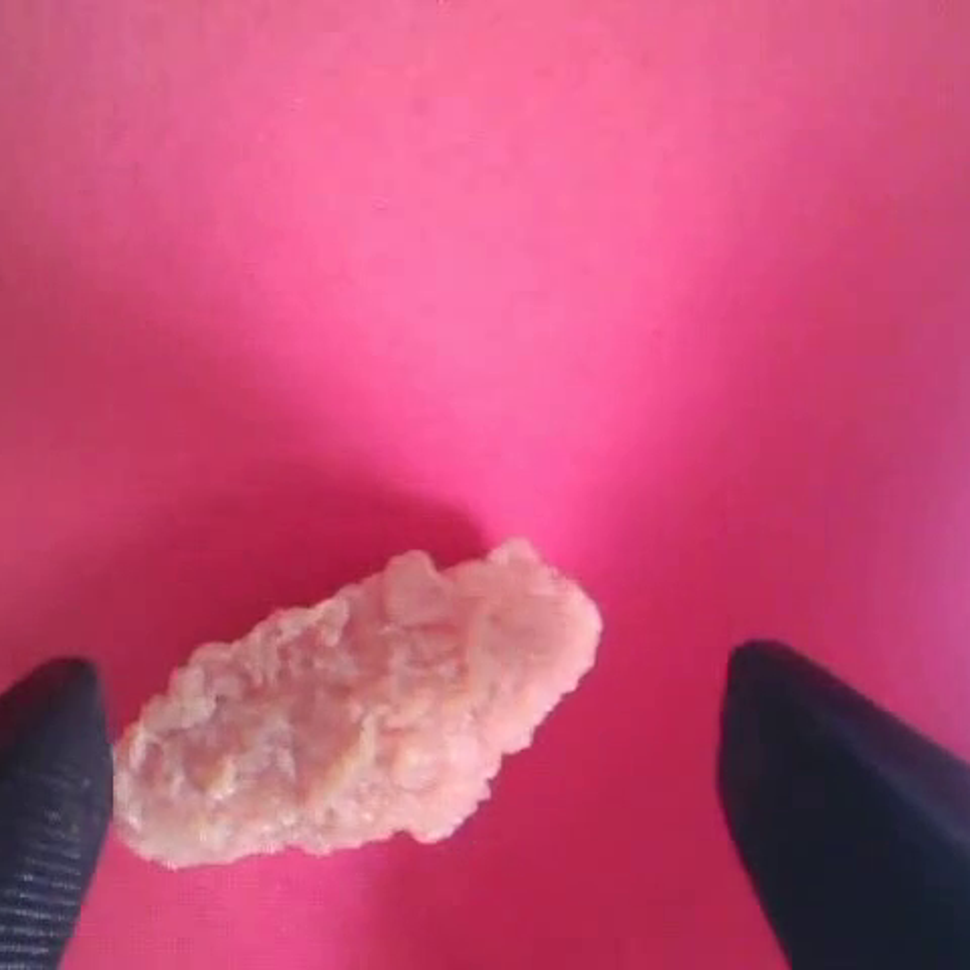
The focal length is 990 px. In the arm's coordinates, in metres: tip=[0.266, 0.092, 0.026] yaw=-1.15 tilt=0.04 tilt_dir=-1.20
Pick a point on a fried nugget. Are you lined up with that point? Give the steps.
Fried nugget: pixel (362, 708)
Spot straight below the gripper: (404, 644)
Gap right in the image ~ -0.006 m
Gap up in the image ~ -0.007 m
Image right, in the arm's axes = (cos(yaw), sin(yaw)) = (cos(-1.15), sin(-1.15)) = (0.408, -0.913)
Image up, in the arm's axes = (-sin(yaw), cos(yaw)) = (0.913, 0.408)
Move = gap right * image right + gap up * image up = -0.006 * (0.408, -0.913) + (-0.007) * (0.913, 0.408) = (-0.009, 0.003) m
Goal = tip + move = (0.266, 0.092) + (-0.009, 0.003) = (0.257, 0.095) m
Length of the move = sqrt((-0.009)**2 + 0.003**2) = 0.009 m
Lined up (within 0.02 m)? 0.009 < 0.02, so yes
